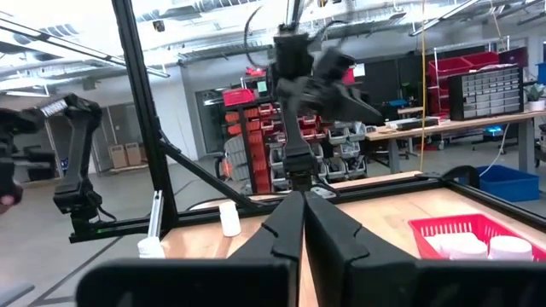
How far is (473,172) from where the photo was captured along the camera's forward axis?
696mm

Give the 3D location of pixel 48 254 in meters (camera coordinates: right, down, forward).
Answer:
(-2.193, 0.963, 2.638)

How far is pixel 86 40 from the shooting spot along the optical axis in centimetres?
399.1

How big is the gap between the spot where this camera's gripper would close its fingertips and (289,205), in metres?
0.020

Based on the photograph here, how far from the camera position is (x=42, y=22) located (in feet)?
11.035

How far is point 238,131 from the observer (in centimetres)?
280.0

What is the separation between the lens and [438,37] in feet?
15.444

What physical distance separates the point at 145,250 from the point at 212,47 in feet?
15.966

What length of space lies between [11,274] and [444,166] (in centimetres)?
454.1

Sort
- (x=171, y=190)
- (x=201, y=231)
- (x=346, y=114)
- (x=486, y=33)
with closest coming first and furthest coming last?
(x=346, y=114)
(x=201, y=231)
(x=171, y=190)
(x=486, y=33)

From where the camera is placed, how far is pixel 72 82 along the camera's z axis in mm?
4820

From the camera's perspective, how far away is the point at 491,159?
3297 mm

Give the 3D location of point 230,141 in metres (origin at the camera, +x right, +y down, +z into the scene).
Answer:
(-0.456, -0.149, 2.897)

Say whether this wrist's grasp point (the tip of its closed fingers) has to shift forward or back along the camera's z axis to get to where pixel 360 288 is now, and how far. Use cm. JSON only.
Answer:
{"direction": "back", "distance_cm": 5.7}

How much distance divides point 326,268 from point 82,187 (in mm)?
834

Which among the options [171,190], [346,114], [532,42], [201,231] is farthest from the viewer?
[532,42]

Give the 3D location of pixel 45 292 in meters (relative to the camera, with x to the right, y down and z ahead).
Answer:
(-1.663, 1.001, 1.980)

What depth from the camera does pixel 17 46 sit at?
3785 millimetres

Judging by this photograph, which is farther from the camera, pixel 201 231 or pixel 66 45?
pixel 66 45

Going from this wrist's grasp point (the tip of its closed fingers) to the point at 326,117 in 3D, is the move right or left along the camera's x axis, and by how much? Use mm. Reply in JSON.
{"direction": "right", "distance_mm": 75}

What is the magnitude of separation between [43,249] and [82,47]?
2.825 m

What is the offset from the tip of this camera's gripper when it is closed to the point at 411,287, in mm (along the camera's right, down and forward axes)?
(8, -1, -73)

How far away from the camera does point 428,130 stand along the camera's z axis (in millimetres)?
2202

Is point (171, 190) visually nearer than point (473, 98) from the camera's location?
Yes

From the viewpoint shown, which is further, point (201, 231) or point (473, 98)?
point (473, 98)

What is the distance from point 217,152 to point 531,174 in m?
4.290

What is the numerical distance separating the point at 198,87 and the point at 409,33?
383.2 centimetres
